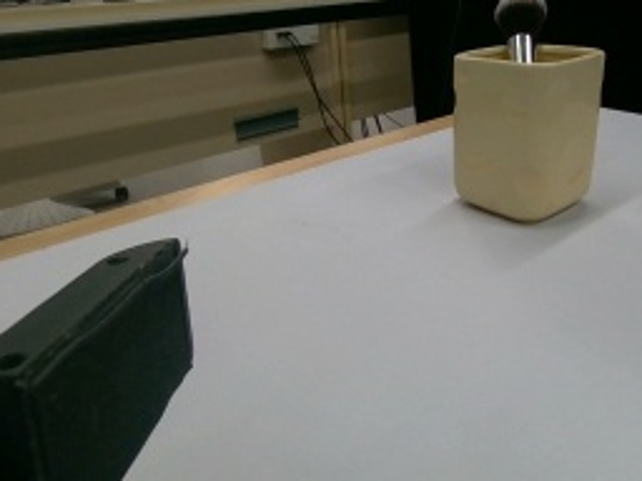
Width across the cup, please. Answer in a sentence.
Answer:
Edge to edge, the cup spans 3.7 in.
What distance is there between the cup at (527, 106) and the makeup brush at (522, 6)? Answer in a sentence.
Answer:
The straight-line distance between the cup at (527, 106) and the makeup brush at (522, 6) is 3.3 in.
depth of the cup
Answer in a sentence.
Answer:
From the look of it, the cup is 13.2 in from the camera.
